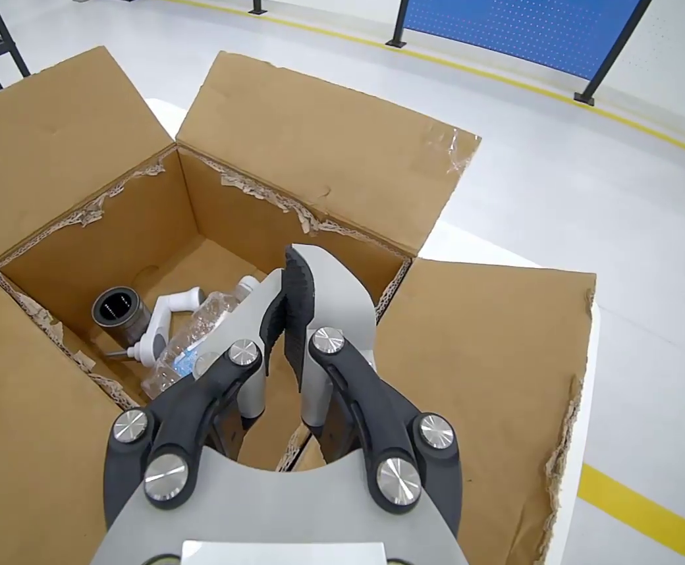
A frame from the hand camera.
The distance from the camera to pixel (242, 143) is 0.324 metres.
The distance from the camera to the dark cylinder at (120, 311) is 0.327 metres.
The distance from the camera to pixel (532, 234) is 1.478 metres.
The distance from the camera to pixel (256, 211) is 0.351 metres.
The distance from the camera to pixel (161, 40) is 2.222 metres.
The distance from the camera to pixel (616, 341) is 1.235 metres.
